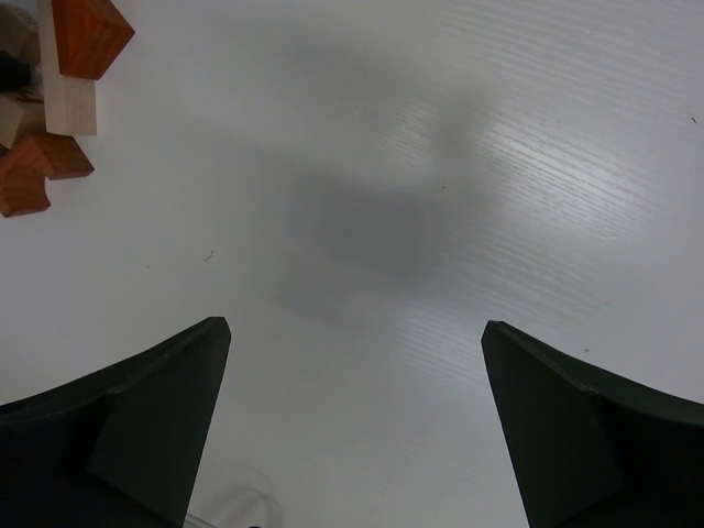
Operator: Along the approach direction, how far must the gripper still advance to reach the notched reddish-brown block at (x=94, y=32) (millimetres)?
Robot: 176 millimetres.
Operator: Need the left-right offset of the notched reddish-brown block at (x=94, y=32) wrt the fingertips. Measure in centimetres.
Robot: 14 centimetres left.
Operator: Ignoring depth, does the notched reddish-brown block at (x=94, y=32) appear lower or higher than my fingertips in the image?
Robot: Higher.
